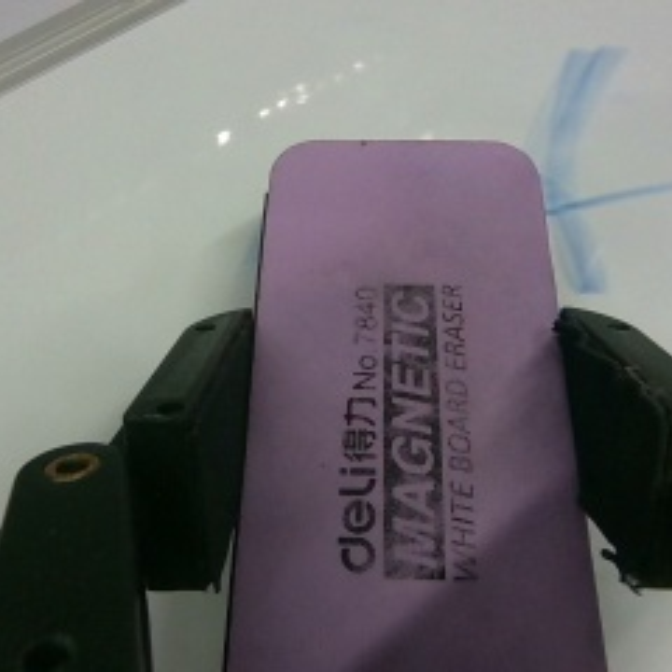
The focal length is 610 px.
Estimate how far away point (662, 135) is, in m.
0.152
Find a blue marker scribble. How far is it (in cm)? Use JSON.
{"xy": [589, 68], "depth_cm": 16.2}
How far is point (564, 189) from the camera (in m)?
0.146
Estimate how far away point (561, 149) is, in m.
0.151
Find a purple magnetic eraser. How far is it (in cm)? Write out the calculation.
Location: (415, 547)
Edges: (250, 407), (564, 407)
Size in the image = 564 - 250 = 314 px
Real size ~ 4.4 cm
Distance from the camera = focal length * real size / size in the image = 610 * 4.4 / 314 = 8.5 cm
